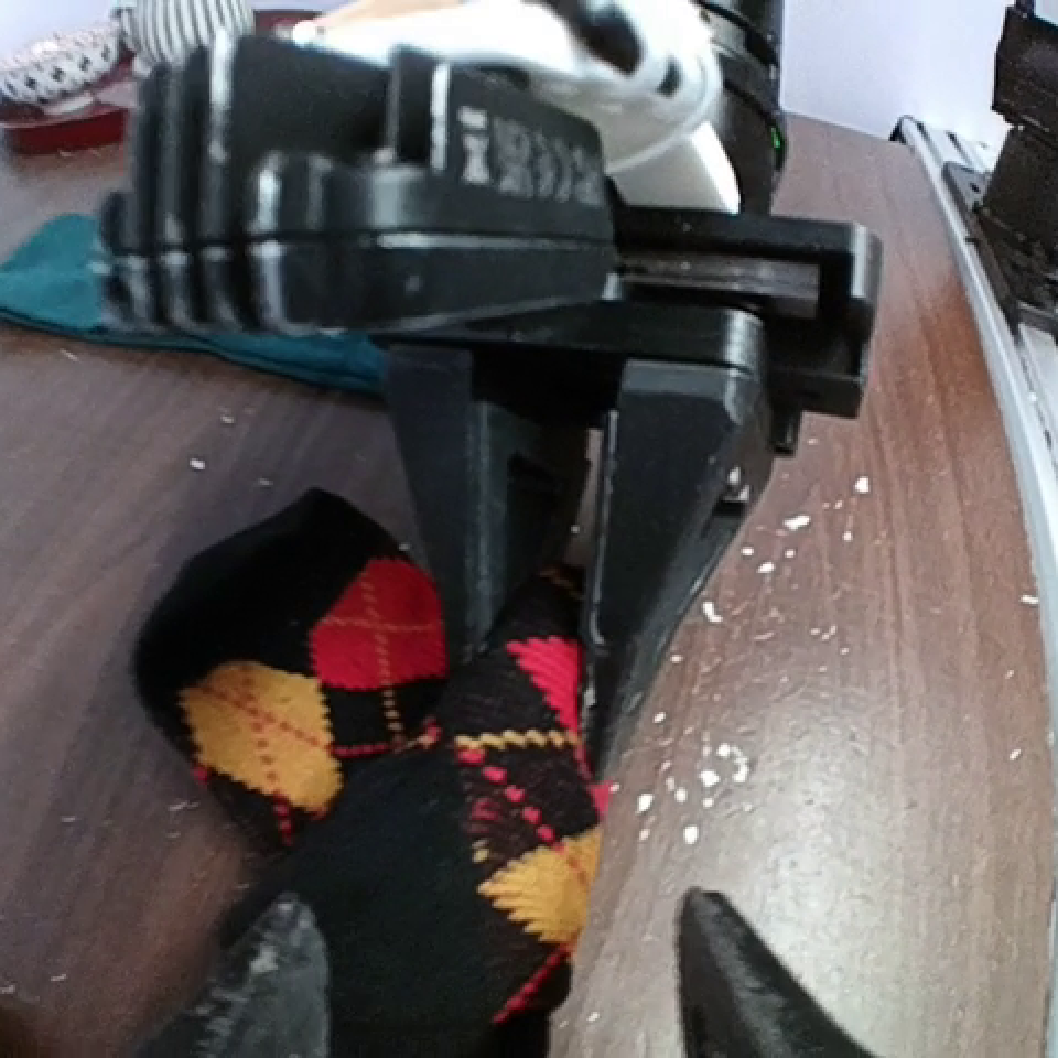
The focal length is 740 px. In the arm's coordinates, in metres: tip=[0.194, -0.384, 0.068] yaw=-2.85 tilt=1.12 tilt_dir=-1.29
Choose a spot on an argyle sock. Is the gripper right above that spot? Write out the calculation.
Argyle sock: pixel (292, 651)
Where the gripper would land: (498, 936)
Error right in the picture ≈ -0.048 m
Error up in the picture ≈ 0.069 m
Picture right, in the arm's axes = (cos(yaw), sin(yaw)) = (cos(-2.85), sin(-2.85)) = (-0.958, -0.287)
Picture up, in the arm's axes = (-sin(yaw), cos(yaw)) = (0.287, -0.958)
Move = error right · picture right + error up · picture up = -0.048 · (-0.958, -0.287) + 0.069 · (0.287, -0.958) = (0.066, -0.052) m
Target = tip + move = (0.194, -0.384) + (0.066, -0.052) = (0.260, -0.436) m
Length of the move = √(0.066² + (-0.052)²) = 0.084 m
Lined up (within 0.02 m)? 0.084 ≥ 0.02, so no
